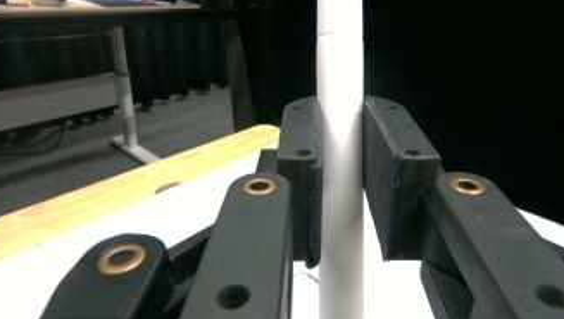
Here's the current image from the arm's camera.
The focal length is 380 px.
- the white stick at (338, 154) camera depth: 0.1 meters
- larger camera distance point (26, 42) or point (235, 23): Point (26, 42)
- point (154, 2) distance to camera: 1.3 meters
